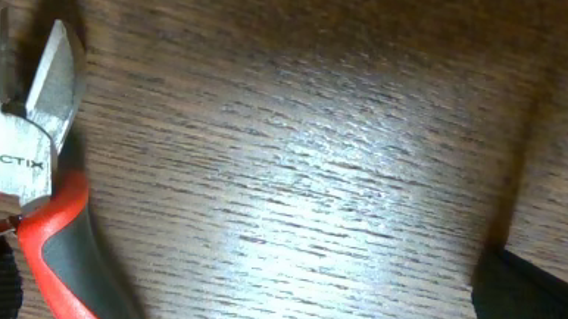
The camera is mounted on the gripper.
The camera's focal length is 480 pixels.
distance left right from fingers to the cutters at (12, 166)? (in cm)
Left by 4 centimetres
